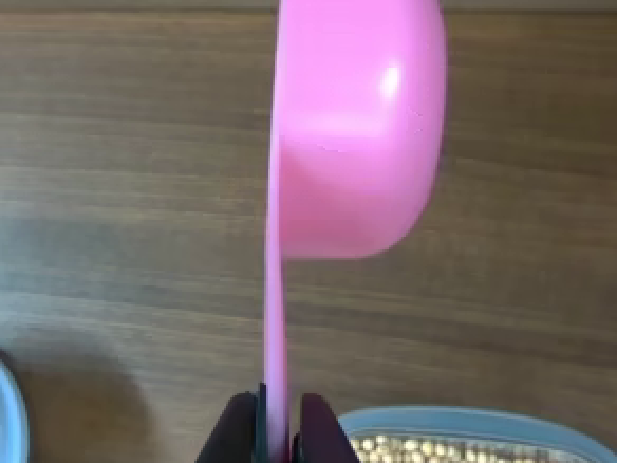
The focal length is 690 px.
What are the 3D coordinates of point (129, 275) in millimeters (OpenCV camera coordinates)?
(-117, 29, 447)

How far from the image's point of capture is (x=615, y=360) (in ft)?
1.32

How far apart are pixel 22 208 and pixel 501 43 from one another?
358 mm

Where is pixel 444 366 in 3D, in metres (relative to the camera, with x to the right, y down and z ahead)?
(0.079, 0.078, 0.409)

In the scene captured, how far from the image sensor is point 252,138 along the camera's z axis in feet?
1.56

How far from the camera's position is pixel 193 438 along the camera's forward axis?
40.7cm

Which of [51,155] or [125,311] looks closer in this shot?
[125,311]

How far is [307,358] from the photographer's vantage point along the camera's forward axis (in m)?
0.42

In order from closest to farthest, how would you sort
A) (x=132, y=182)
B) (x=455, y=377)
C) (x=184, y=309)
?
(x=455, y=377) → (x=184, y=309) → (x=132, y=182)

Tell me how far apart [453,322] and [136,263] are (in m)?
0.20

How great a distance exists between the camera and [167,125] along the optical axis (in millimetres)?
484

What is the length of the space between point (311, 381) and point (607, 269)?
0.19 metres

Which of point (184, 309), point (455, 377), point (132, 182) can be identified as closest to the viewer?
point (455, 377)

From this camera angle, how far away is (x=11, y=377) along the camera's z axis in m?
0.41

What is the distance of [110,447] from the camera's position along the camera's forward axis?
16.16 inches

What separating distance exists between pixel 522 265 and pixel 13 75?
0.40 meters

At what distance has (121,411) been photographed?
41.7 cm

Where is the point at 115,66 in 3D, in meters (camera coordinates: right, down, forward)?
(-0.147, -0.125, 0.507)

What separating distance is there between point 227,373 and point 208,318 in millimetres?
36

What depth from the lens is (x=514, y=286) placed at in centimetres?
42.2

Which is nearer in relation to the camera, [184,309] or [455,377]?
[455,377]

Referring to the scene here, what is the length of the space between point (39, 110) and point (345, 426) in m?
0.33

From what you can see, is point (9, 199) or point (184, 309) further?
point (9, 199)
